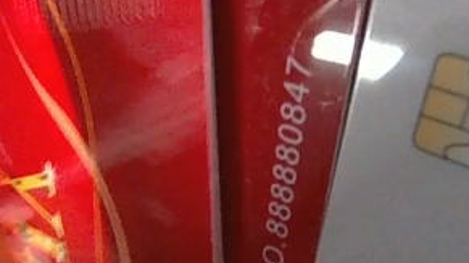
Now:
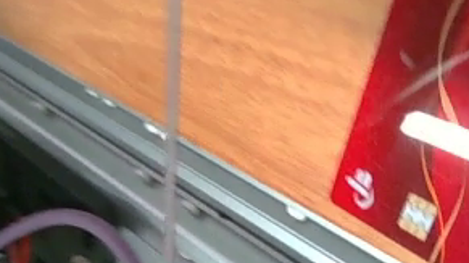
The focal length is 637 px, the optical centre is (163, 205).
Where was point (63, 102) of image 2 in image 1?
out of view
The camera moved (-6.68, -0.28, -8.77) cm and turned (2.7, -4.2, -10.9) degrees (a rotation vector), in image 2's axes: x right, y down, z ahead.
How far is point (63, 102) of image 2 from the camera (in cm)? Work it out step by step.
In image 1: out of view, so can't triangulate
Depth by eye ≈ 29.6 cm
